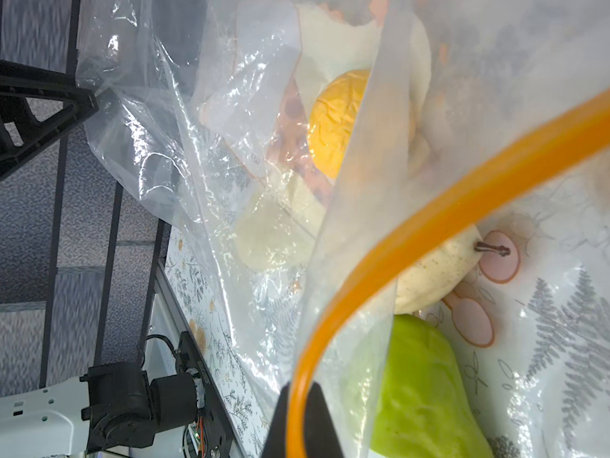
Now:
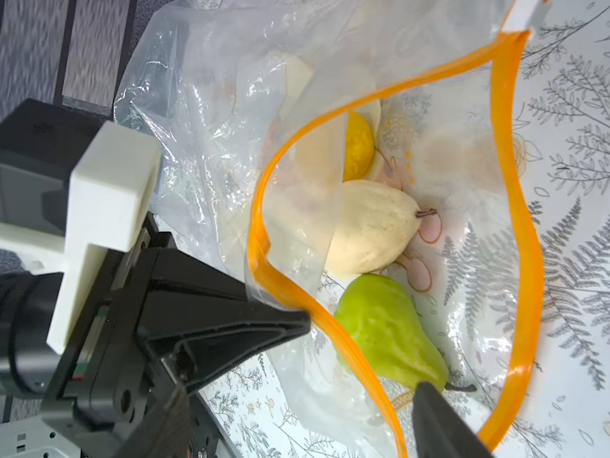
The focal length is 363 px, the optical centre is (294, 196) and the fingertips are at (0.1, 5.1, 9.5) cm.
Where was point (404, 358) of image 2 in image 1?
[436, 452]
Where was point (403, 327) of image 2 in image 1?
[442, 414]
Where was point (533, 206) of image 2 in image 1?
out of view
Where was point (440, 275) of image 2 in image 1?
[515, 333]
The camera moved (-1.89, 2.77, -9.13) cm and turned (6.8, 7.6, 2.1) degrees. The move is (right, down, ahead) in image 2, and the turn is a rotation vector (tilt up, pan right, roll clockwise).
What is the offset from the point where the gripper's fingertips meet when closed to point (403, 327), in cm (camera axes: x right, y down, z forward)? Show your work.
Match in image 1: (442, 414)
Lens distortion: small
Corrected for the turn = (442, 414) rotated by (-6.8, -7.6, -2.1) degrees = (407, 460)
Parallax in y = 460 - 327 = 133 px
Pixels from centre = 460 - 196 = 264 px
Depth = (focal length * move down - pixels from centre * move ahead) / parallax = (363 * 2.77 - 264 * (-9.13)) / 133 = (1005.51 - (-2410.32)) / 133 = 3415.83 / 133 = 25.7 cm
Right of the camera ~ 7.7 cm
Down from the camera ~ 8.6 cm
Offset = (right, down, depth) - fingertips = (7.7, 8.6, 25.7) - (0.1, 5.1, 9.5) = (7.6, 3.5, 16.2) cm
Would closing now pinch that exact spot? no
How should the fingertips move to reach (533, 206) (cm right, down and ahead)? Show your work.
Match in image 1: out of view, so can't triangulate
Estimated depth ~ 23.9 cm
Right of the camera = (x - centre x) * depth / focal length = (533 - 294) * 23.9 / 363 = 15.7 cm
Down from the camera = (y - centre y) * depth / focal length = (206 - 196) * 23.9 / 363 = 0.7 cm
Offset = (right, down, depth) - fingertips = (15.7, 0.7, 23.9) - (0.1, 5.1, 9.5) = (15.6, -4.4, 14.4) cm
Would closing now pinch that exact spot? no
